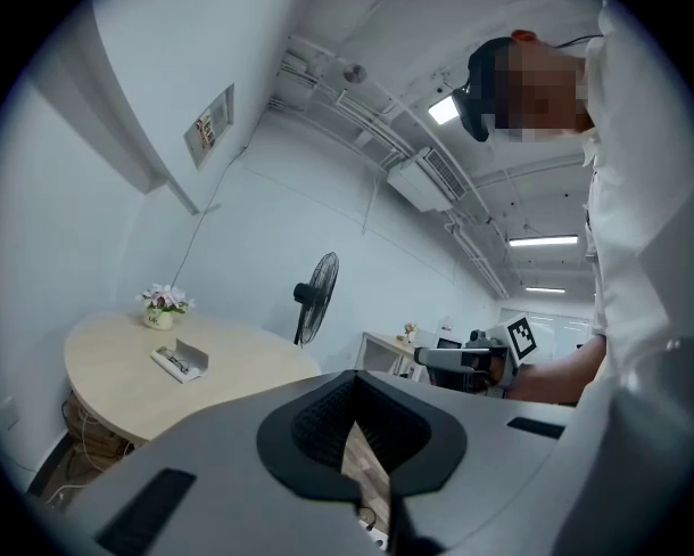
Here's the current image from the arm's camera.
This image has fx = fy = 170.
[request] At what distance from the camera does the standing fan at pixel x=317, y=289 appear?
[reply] Approx. 4.5 ft.
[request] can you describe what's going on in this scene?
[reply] it's a wide fisheye view of a white-walled room with exposed pipes on the ceiling. there's a pale table with a flowerpot and an open case on it, and a black fan nearby. a person in a white shirt and a dark cap stands on the right, near a gripper device with a black and white marker.
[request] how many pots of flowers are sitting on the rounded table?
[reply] just one
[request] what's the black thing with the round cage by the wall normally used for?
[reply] it's for blowing air around to keep people cool.
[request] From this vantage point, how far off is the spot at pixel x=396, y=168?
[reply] Approx. 7.1 ft.
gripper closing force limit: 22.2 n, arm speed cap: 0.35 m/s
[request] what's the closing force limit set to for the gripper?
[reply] 22.2 n
